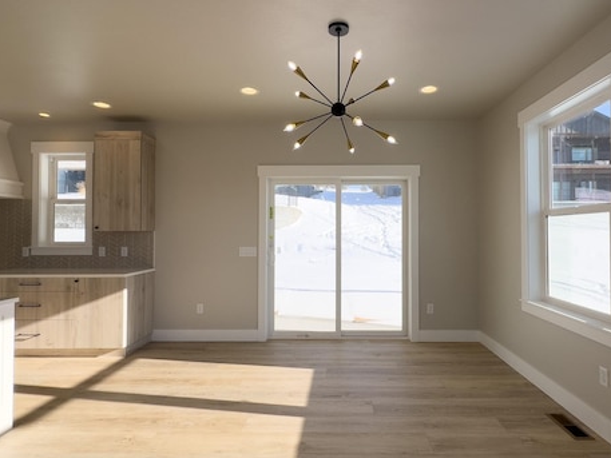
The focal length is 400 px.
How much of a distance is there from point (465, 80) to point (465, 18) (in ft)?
3.59

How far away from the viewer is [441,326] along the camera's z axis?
4.66 meters

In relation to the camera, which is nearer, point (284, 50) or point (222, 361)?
point (284, 50)

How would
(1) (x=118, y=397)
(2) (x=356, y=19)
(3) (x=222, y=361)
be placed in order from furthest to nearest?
(3) (x=222, y=361)
(1) (x=118, y=397)
(2) (x=356, y=19)

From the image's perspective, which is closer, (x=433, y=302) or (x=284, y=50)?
(x=284, y=50)

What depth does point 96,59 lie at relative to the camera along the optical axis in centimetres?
348

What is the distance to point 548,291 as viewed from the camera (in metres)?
3.29

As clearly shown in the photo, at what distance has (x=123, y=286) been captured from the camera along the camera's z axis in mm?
4364

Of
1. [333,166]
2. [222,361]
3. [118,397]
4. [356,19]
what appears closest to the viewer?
[356,19]

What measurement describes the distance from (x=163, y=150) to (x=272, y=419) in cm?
363

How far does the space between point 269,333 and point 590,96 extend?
4.03 metres

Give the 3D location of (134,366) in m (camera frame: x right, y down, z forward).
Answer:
(-1.64, 1.35, 4.03)

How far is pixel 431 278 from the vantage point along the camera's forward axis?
4.72m

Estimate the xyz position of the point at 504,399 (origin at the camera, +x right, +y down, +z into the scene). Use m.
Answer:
(1.52, 1.31, 2.85)

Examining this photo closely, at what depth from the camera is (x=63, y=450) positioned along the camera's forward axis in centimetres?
241

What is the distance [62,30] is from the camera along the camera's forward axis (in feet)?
9.96

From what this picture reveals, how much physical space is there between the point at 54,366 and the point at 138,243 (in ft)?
5.14

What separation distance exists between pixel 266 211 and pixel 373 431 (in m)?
3.08

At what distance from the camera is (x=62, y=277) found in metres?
4.35

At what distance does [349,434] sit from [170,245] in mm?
3432

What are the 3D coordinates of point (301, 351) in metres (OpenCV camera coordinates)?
(-0.03, 1.35, 4.36)

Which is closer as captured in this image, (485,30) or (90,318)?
(485,30)

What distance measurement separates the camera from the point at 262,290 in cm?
493
